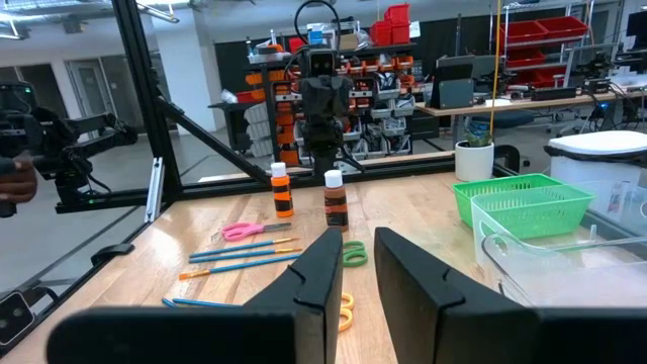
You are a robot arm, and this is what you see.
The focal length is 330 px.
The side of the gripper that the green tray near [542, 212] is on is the right.
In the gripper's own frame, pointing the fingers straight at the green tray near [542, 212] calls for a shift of 10.5in to the right and 4.9in down.
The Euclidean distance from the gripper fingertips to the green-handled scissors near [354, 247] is 14.6in.
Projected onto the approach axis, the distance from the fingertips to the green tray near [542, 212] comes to 11.1in.
